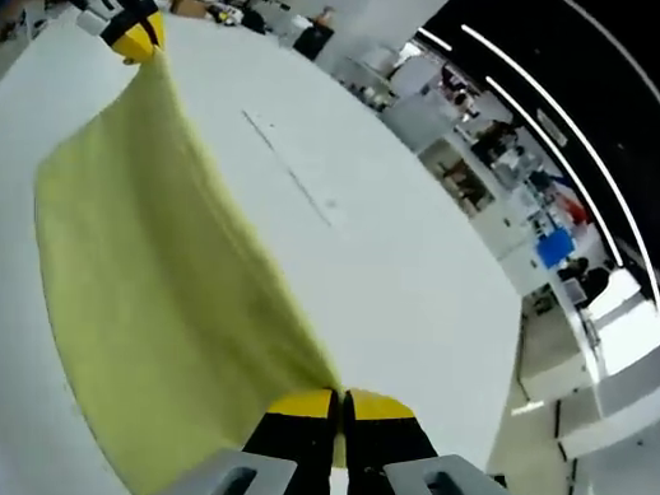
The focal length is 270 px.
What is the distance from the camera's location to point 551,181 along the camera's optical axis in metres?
4.261

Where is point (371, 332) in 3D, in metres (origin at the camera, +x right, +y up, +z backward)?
(0.048, -0.099, -0.301)

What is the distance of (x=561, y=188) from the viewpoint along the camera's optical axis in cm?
419.0

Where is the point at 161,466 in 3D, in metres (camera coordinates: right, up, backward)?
(-0.118, -0.147, -0.111)

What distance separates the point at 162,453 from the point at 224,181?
298mm

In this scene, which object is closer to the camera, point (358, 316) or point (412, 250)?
point (358, 316)

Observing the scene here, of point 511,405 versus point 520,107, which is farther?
point 520,107

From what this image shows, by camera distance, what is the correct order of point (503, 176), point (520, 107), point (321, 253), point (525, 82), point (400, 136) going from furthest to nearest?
point (520, 107)
point (525, 82)
point (503, 176)
point (400, 136)
point (321, 253)

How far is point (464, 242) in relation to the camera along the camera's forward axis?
0.657 metres

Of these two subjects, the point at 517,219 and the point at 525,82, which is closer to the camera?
the point at 517,219

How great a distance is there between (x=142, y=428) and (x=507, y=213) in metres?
2.258

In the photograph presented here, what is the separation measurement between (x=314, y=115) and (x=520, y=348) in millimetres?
3200

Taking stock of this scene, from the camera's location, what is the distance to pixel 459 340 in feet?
1.292

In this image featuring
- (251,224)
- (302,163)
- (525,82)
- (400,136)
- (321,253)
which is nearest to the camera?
(251,224)

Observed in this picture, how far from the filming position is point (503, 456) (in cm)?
134.7

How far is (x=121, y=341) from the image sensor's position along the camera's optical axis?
0.469 ft

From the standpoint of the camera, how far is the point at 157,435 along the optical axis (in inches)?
4.91

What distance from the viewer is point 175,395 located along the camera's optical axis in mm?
145

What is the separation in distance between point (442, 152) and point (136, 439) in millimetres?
4528

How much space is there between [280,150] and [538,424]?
3491 millimetres

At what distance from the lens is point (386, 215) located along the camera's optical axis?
0.488 metres

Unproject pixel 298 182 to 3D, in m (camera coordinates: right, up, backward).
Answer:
(-0.047, 0.098, -0.397)

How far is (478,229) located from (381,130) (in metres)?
1.492
